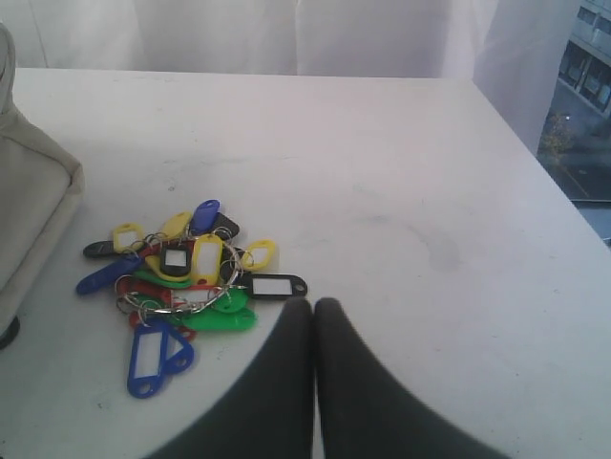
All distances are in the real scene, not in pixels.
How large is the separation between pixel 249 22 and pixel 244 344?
1.916ft

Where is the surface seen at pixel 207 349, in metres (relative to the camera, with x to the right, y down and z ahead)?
(-0.063, 0.092, 0.308)

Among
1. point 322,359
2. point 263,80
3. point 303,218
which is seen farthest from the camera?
point 263,80

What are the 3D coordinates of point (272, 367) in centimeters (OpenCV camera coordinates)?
(-0.6, 2.9, 8.5)

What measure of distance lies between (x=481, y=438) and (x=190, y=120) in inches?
18.51

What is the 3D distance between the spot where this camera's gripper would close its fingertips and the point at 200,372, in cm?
19.8

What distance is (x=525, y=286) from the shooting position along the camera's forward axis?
370 mm

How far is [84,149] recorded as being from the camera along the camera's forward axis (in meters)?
0.515

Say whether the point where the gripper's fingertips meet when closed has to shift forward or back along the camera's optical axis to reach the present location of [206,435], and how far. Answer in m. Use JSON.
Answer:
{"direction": "back", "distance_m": 0.055}

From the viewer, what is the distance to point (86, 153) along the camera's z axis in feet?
1.671

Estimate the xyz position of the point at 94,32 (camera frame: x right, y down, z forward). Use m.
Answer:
(-0.339, -0.284, 0.765)

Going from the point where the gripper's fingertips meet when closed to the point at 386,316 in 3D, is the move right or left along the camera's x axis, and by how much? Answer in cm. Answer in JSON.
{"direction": "right", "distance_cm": 5.7}

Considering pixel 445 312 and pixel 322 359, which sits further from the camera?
pixel 445 312

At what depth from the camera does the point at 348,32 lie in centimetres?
75.6

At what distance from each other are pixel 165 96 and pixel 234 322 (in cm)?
42.9

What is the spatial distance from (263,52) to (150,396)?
619 millimetres

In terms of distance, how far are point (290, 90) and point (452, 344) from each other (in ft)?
1.539

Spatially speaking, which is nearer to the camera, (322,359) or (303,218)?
(322,359)

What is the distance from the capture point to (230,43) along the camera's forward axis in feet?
2.522

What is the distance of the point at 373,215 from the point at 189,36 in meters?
0.498

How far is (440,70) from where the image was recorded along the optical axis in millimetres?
791

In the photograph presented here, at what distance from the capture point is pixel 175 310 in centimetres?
32.0

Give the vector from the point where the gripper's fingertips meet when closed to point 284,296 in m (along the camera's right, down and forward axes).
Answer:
(-0.017, 0.031, 0.224)

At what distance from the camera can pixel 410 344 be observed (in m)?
0.319

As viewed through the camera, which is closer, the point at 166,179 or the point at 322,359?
the point at 322,359

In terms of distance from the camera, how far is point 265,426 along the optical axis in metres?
0.067

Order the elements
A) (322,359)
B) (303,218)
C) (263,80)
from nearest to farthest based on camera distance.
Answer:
1. (322,359)
2. (303,218)
3. (263,80)
